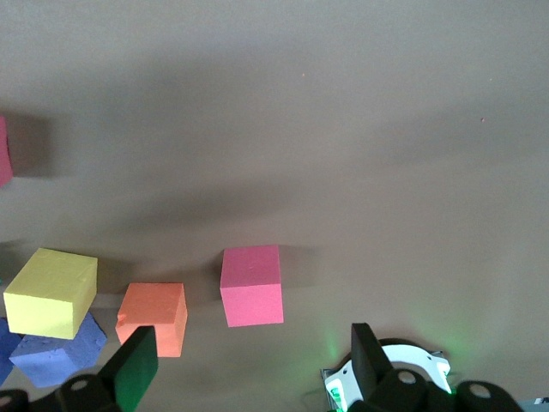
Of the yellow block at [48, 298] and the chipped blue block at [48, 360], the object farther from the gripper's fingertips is the chipped blue block.
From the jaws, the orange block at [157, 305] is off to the left as seen in the photo.
